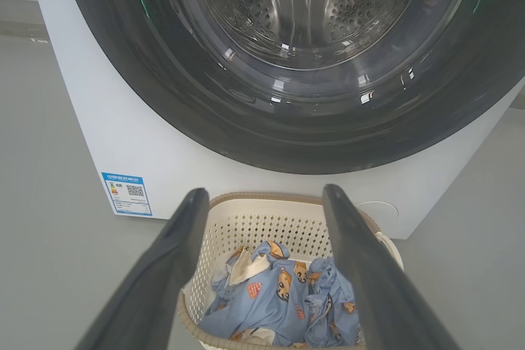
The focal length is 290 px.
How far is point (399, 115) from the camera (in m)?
0.34
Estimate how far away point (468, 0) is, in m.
0.28
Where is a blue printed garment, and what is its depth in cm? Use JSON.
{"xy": [264, 305], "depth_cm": 37.4}
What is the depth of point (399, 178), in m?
0.46
